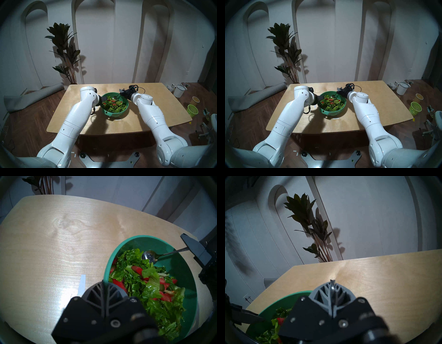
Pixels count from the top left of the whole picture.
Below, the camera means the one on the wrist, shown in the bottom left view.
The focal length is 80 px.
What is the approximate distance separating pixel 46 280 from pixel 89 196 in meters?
1.55

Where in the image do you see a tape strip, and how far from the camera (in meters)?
[81, 283], 0.178 meters

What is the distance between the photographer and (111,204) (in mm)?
346

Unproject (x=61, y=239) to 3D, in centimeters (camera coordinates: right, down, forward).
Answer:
(-12.2, -5.4, 21.3)

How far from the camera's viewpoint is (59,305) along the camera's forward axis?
5.81 inches

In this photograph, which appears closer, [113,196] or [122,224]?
[122,224]

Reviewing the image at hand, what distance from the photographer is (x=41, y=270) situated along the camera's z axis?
16.7 centimetres

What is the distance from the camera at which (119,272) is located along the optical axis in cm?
15.2

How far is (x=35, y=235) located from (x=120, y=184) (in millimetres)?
1344

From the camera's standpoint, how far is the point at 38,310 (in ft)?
0.43

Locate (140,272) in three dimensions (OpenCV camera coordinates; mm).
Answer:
(64, 25, 152)

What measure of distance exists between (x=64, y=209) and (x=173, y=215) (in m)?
2.03

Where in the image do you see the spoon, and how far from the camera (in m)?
(148, 256), 0.201 m

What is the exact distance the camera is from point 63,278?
17.3 cm

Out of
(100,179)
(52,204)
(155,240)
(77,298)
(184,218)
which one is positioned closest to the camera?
(77,298)

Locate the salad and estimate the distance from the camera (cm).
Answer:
[149, 288], 13.9 cm

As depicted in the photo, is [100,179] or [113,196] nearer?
[100,179]

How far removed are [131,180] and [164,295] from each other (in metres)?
1.37

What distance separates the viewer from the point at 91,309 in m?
0.06

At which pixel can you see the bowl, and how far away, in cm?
[176, 264], 19.2 cm

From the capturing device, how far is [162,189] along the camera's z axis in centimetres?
106.9
